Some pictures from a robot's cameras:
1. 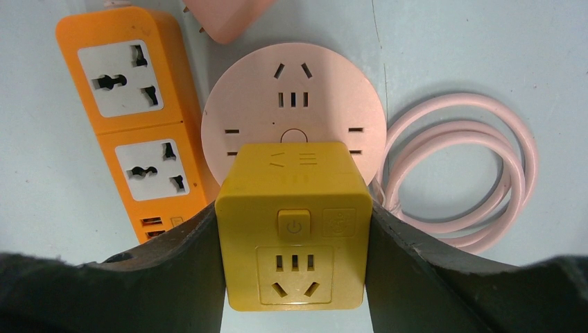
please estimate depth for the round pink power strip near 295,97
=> 14.3 centimetres.
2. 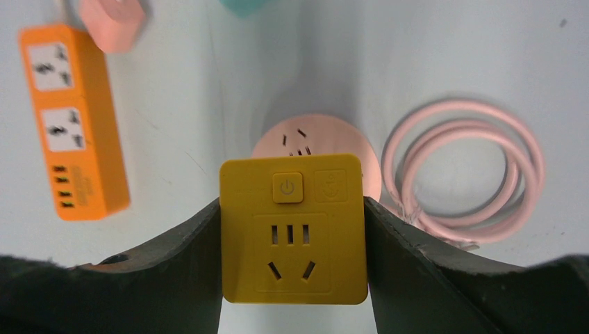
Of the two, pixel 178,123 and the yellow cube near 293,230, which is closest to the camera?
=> The yellow cube near 293,230.
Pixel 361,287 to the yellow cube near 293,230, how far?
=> 3.3 centimetres.
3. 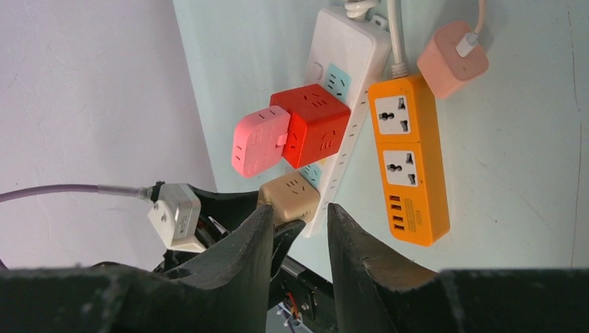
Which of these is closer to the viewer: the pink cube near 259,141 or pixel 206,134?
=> The pink cube near 259,141.
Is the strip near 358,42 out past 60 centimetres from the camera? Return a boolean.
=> False
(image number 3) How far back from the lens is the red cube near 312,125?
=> 30.8 centimetres.
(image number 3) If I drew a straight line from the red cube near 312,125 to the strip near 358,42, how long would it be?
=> 8.6 centimetres.
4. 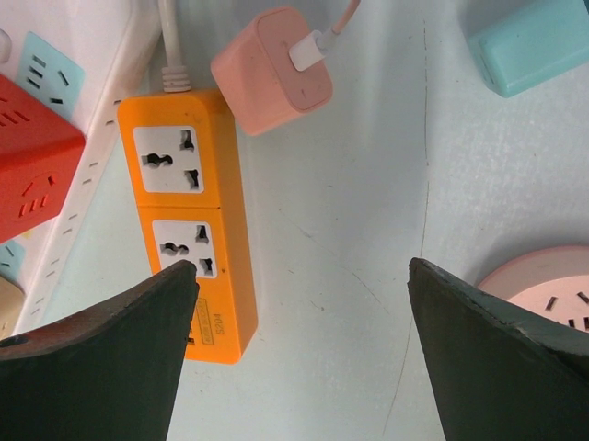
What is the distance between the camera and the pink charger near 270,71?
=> 15.6 centimetres.
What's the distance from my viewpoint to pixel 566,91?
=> 17.2 centimetres.
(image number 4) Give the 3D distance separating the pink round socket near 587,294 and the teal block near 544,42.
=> 11.4 centimetres.
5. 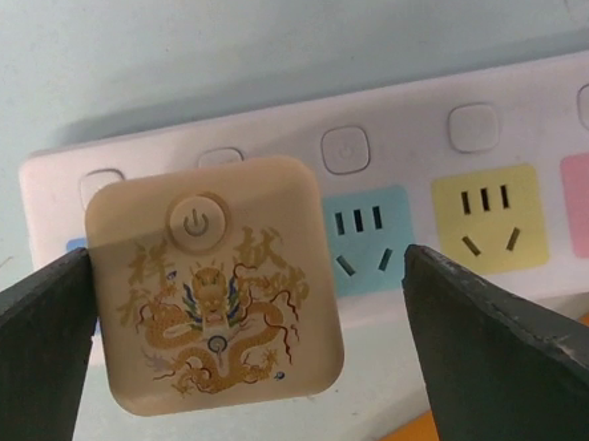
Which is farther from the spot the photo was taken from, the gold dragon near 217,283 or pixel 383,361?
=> Pixel 383,361.
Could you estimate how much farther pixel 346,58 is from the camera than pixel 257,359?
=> 8.7 centimetres.
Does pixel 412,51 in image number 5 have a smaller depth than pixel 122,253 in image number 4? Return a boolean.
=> True
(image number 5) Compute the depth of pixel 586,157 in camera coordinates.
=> 19.0 centimetres.
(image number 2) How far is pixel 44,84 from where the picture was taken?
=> 23.7 centimetres.
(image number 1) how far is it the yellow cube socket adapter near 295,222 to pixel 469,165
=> 14.3 centimetres.
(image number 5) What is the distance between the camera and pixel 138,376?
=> 12.9 centimetres.
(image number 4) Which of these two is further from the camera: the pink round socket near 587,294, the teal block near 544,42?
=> The pink round socket.
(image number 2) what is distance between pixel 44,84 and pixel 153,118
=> 8.4 centimetres.
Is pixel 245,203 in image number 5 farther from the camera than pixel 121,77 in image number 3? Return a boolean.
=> False
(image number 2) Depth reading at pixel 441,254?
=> 7.8 centimetres.
